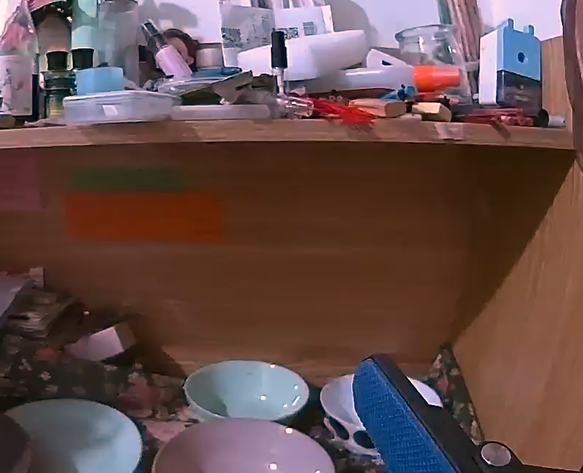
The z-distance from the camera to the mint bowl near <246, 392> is 552 millimetres.
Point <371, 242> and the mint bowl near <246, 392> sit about 246 millimetres from each other.
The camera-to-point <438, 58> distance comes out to 391 millimetres.
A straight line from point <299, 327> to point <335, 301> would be 57 millimetres long.
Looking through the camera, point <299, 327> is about 571 millimetres away.
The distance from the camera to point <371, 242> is 549 millimetres.
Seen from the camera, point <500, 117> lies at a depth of 315 millimetres.
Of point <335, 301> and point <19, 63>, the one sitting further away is point <335, 301>.
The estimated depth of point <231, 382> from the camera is 555 millimetres.
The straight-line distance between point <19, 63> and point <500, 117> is 394 millimetres.
